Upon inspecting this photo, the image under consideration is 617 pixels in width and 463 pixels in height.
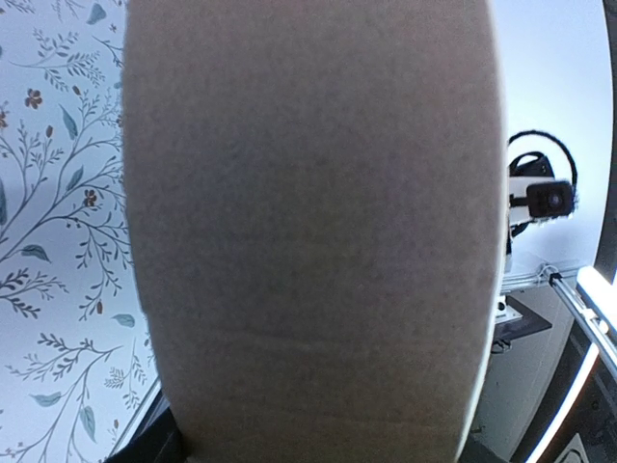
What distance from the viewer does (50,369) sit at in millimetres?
170

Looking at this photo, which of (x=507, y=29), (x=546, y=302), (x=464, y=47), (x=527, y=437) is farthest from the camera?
(x=527, y=437)

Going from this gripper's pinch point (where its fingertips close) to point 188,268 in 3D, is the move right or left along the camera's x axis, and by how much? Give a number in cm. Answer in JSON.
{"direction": "left", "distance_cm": 1.9}

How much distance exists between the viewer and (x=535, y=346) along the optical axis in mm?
2272

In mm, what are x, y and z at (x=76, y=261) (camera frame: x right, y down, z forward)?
(-179, 28, 214)

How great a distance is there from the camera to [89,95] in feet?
0.758

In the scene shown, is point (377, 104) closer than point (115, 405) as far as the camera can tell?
Yes

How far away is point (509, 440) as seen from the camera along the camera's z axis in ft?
8.585

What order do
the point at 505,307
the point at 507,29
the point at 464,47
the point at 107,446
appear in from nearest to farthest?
the point at 464,47, the point at 107,446, the point at 507,29, the point at 505,307

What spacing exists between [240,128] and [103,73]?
301 mm

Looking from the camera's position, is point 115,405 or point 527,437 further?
point 527,437

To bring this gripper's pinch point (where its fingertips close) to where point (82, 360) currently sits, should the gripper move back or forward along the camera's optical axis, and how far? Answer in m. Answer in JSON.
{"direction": "forward", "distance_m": 0.108}

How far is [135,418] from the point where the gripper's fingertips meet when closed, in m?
0.250

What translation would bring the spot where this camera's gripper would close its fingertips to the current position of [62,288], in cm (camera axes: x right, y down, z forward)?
(-18.1, -0.6, 10.3)

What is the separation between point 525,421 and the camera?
98.96 inches

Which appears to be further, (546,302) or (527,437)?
(527,437)

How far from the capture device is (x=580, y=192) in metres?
0.644

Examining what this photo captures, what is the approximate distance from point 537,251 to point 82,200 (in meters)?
0.972

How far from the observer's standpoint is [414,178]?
1.63 inches

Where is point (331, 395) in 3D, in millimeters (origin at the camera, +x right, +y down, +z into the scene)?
(4, 28, 50)

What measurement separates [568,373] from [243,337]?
3.414 m

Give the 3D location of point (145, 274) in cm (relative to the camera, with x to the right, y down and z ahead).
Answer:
(-2.8, 0.8, 5.2)

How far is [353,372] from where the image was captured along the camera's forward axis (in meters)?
0.048

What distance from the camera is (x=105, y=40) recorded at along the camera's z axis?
244 millimetres

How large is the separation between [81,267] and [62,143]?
0.100 metres

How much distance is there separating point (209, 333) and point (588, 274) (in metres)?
0.898

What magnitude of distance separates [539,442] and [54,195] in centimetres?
396.9
